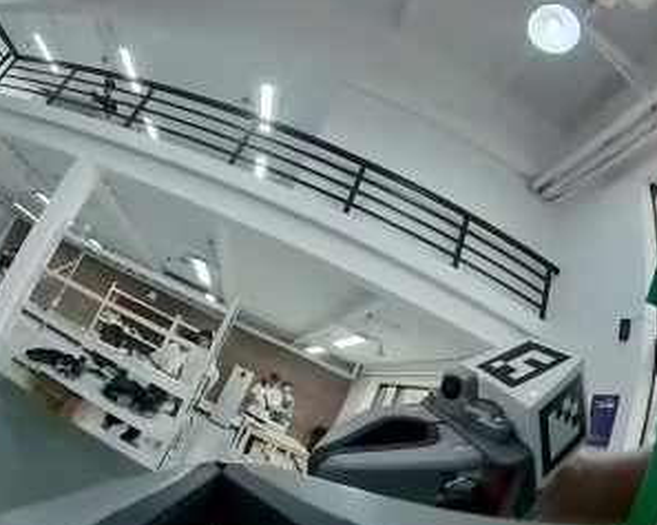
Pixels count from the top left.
What distance is pixel (489, 158) from the camera at?
4.67 m
depth from camera for pixel (240, 105)
6.09 m
Along the viewing direction, how far away is pixel (98, 129)?
2.90 m
What's the z-distance of pixel (401, 191) from the camera?
3.91 m
Say the depth of pixel (366, 461).
0.19 m
For this image, determine the depth of pixel (308, 218).
3.19 m
Work out how far pixel (264, 231) is from the camera's viewpoint.
3.09 m
